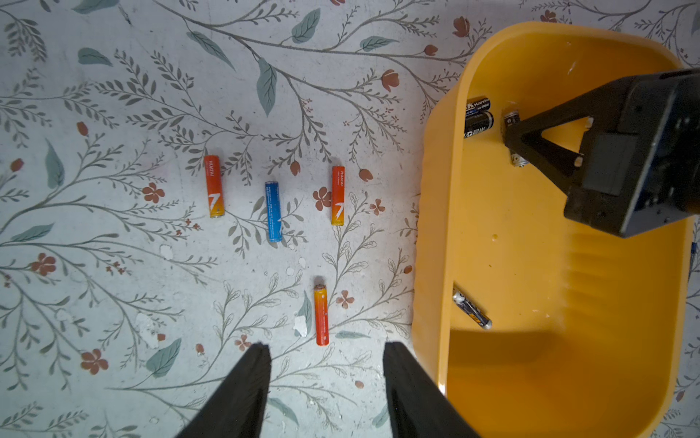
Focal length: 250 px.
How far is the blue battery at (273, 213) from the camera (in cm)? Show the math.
Real span ≈ 4.3 cm
Opposite edges: (271, 182), (275, 242)
Span in pixels = √((275 − 271)² + (242 − 182)²) = 60 px
Depth = focal length × real span ÷ span in pixels = 250 × 4.3 ÷ 60 = 17.9 cm
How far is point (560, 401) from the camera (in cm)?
19.0
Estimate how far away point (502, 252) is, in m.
0.206
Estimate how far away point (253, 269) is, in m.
0.196
